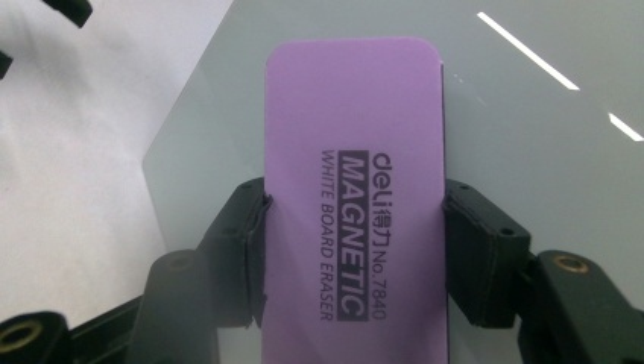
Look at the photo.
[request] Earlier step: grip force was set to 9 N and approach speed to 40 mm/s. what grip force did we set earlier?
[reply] 9 N
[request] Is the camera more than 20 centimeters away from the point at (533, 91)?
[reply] no
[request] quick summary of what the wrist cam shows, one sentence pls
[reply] A black two-jaw gripper has a purple Deli magnetic whiteboard eraser between its fingers, above a glossy grey surface with a pale floor off to the left.
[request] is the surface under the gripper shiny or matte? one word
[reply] Shiny
